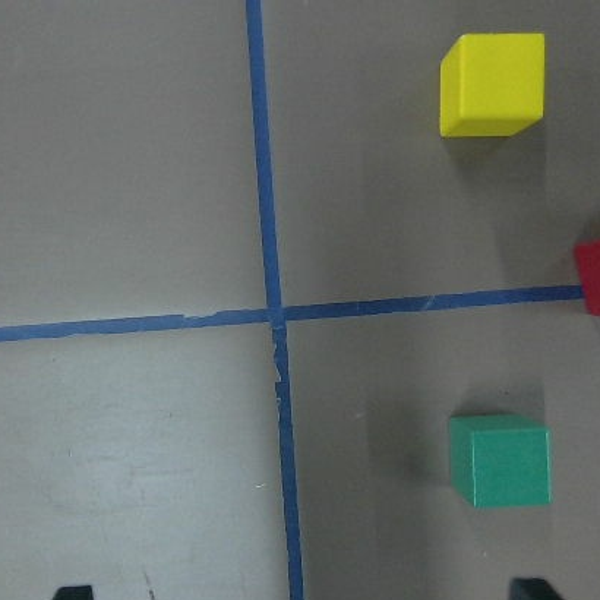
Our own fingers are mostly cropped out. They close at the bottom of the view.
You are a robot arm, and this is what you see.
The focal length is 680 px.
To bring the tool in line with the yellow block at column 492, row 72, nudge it right.
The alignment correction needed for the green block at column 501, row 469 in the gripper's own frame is 0.145 m right and 0.043 m down.
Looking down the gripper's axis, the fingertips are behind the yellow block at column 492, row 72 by 0.263 m.
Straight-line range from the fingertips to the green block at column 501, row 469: 0.299 m.
